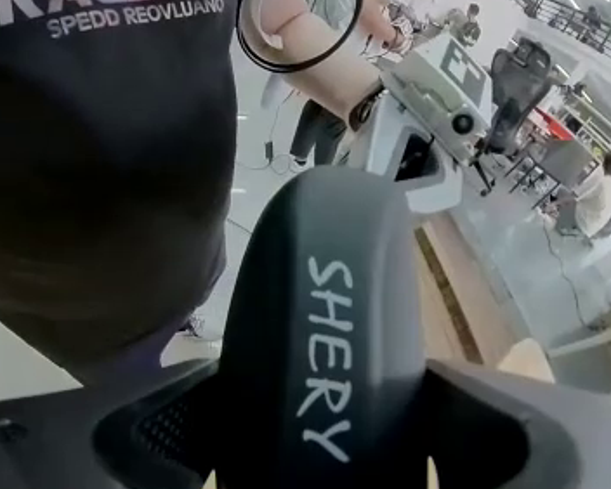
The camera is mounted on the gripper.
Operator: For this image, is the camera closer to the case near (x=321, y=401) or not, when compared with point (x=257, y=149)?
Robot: Yes.
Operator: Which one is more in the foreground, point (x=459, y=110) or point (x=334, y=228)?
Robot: Point (x=334, y=228).
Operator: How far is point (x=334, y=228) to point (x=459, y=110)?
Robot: 0.162 m.
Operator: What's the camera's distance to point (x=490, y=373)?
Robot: 0.080 m.
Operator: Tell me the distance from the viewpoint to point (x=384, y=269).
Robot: 0.096 m.
